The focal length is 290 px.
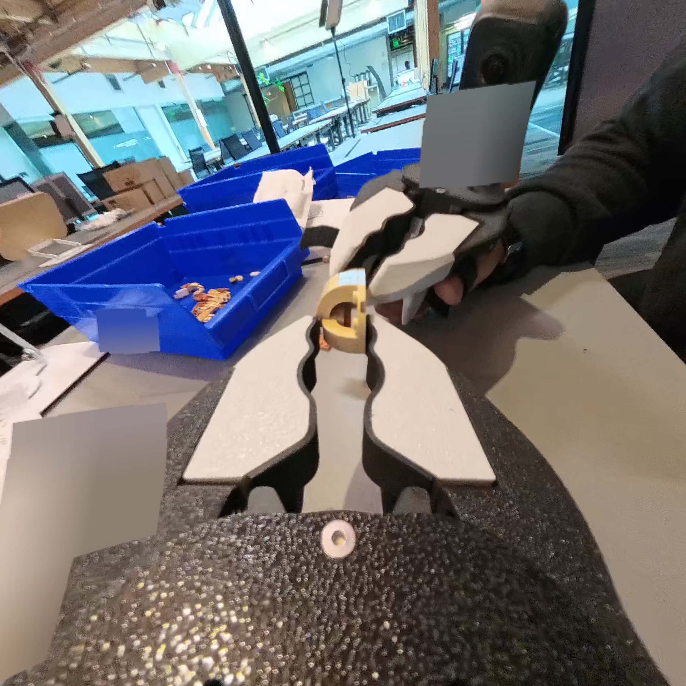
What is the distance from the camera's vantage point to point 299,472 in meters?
0.07

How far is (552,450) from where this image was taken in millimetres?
165

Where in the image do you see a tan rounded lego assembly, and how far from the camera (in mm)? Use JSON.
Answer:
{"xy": [343, 319], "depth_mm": 131}

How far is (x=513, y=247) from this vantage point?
26.5 centimetres

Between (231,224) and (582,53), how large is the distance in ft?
2.55

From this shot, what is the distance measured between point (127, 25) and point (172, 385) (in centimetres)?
794.9

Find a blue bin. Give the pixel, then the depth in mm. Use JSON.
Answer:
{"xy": [230, 245], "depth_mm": 450}

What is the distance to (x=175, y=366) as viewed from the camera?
1.074 ft

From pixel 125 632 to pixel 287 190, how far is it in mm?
532

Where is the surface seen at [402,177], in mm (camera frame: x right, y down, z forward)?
(42, -115, 201)

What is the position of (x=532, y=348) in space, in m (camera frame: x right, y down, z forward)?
(0.146, 0.004, 0.222)

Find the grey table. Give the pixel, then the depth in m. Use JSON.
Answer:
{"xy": [556, 389], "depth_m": 0.192}

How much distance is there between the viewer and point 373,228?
162 mm

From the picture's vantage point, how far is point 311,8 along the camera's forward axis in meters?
4.52

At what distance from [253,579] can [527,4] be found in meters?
0.24

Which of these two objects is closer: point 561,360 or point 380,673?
point 380,673

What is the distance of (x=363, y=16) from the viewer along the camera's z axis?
4641 millimetres

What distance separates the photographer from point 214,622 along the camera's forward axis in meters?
0.04

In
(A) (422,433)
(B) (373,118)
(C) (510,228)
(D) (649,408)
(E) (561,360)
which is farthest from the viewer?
(B) (373,118)

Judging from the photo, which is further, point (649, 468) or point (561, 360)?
point (561, 360)
